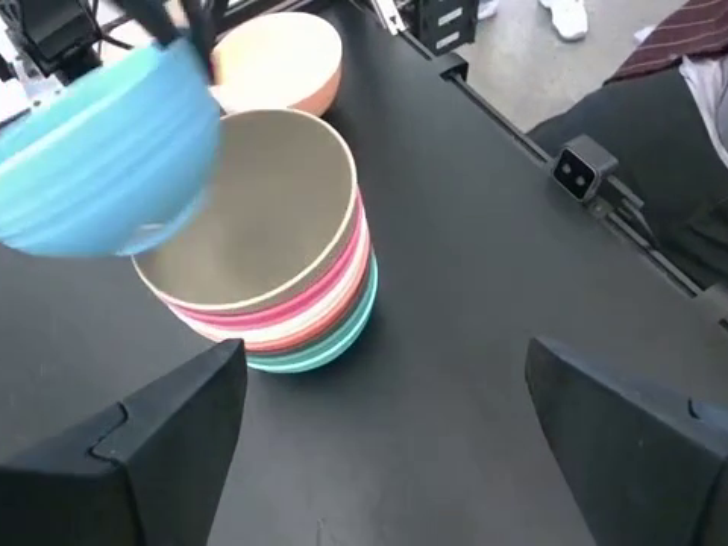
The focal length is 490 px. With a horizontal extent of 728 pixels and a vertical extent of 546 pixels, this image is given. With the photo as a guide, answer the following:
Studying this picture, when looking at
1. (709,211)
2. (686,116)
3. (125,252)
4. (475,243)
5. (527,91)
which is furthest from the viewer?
(527,91)

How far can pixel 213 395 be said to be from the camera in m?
0.08

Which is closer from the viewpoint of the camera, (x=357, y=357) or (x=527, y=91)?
(x=357, y=357)

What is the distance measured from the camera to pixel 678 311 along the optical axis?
422mm

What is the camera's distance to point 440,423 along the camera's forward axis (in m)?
0.40

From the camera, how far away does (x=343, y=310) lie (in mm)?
318

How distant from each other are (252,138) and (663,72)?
2.660 ft

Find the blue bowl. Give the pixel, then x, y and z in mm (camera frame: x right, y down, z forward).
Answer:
(84,152), at (-113, -49, 194)

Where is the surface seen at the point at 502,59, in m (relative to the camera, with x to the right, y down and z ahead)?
(0.498, -0.767, 1.788)

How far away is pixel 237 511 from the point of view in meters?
0.38

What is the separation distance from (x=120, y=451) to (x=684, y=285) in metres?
0.49

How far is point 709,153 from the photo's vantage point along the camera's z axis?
735 mm

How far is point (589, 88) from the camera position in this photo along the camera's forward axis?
5.517ft

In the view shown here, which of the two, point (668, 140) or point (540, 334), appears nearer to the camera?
point (540, 334)

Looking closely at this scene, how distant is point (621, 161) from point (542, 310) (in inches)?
17.86

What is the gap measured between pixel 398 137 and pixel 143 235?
0.36m

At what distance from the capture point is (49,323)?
48.0cm

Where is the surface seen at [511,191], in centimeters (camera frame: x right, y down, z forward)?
(14.7, -8.1, 49.7)
